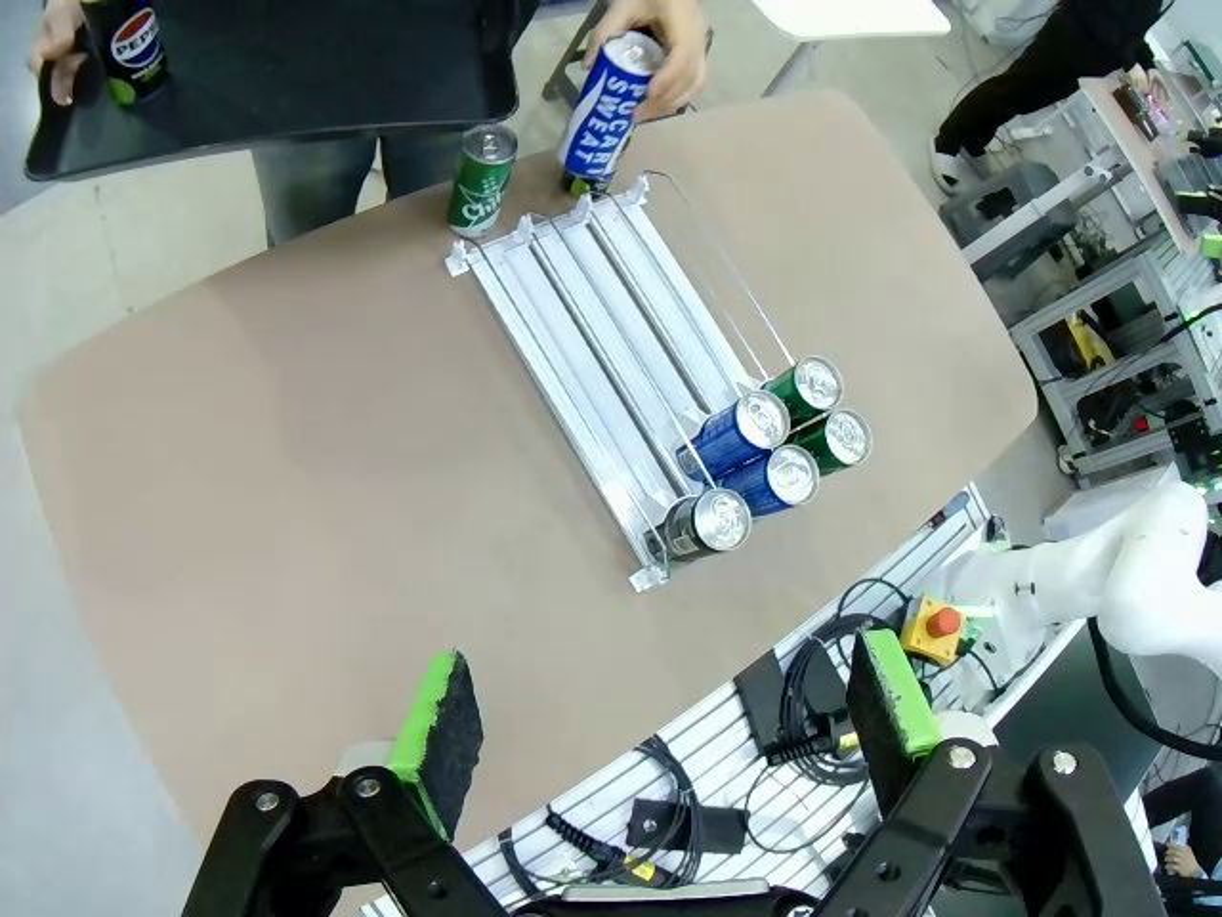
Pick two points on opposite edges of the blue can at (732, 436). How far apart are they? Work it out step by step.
Actual span ~ 4.9 cm
Endpoints: (718, 413), (748, 460)
Apparent span = sqrt((748 - 718)**2 + (460 - 413)**2) = 56 px
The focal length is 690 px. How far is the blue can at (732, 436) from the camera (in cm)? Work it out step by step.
Distance = focal length * actual span / apparent span = 690 * 4.9 / 56 = 60.4 cm
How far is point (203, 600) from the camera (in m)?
0.531
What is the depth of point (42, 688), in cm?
108.9
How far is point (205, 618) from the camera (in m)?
0.529
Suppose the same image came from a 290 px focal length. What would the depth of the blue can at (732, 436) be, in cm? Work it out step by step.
Distance = focal length * actual span / apparent span = 290 * 4.9 / 56 = 25.4 cm
